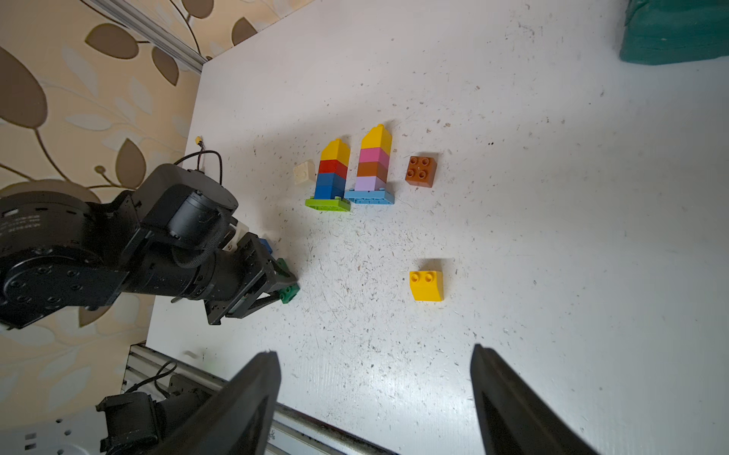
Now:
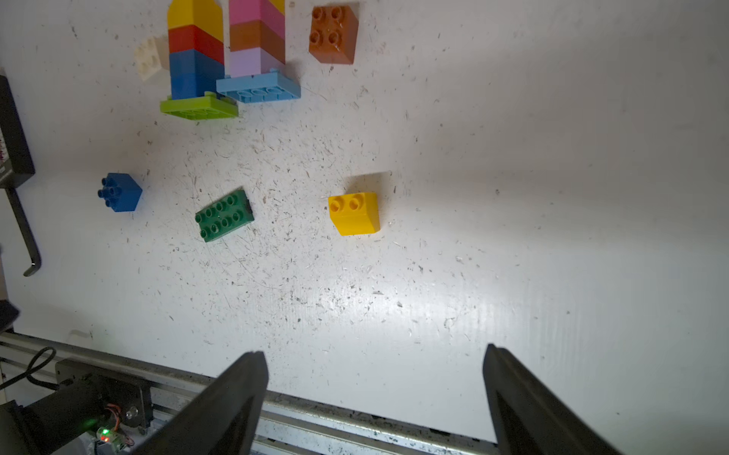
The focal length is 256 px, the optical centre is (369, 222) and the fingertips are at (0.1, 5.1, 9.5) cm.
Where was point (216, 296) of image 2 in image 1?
[309, 337]
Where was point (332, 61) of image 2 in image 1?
[418, 185]
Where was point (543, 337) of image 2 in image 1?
[581, 409]
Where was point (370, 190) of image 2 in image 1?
[437, 269]
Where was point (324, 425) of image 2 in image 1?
out of view
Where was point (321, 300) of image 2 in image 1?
[392, 350]
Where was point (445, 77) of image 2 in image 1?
[495, 201]
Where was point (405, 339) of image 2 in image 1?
[460, 395]
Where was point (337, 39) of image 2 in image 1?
[424, 175]
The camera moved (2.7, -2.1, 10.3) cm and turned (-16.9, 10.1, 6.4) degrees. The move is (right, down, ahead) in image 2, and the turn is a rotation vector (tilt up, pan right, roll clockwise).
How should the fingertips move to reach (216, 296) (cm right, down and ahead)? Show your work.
In image 1: (309, 337)
Lens distortion: small
With the camera's turn undone = (309, 337) rotated by (16.9, -10.1, -6.4) degrees = (275, 266)
Parallax in x = 275 - 216 = 59 px
Pixels from centre = 275 - 369 = -94 px
Depth = (focal length * move right - pixels from centre * move ahead) / parallax = (256 * 2.7 - (-94) * 10.3) / 59 = (691.2 - (-968.2)) / 59 = 1659.4 / 59 = 28.1 cm
Right of the camera: about -16.9 cm
Down from the camera: about 7.6 cm
Offset = (right, down, depth) - fingertips = (-16.9, 7.6, 28.1) - (0.1, 5.1, 9.5) = (-17.0, 2.5, 18.6) cm
Would the fingertips close on that exact spot? no
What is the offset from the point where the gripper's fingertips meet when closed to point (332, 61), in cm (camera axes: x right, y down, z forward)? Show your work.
In image 1: (418, 185)
Lens distortion: small, but non-square pixels can throw off triangulation
Estimated depth: about 21.7 cm
Right of the camera: about -3.2 cm
Down from the camera: about -12.8 cm
Offset = (right, down, depth) - fingertips = (-3.2, -12.8, 21.7) - (0.1, 5.1, 9.5) = (-3.3, -17.9, 12.2) cm
Would the fingertips close on that exact spot? no
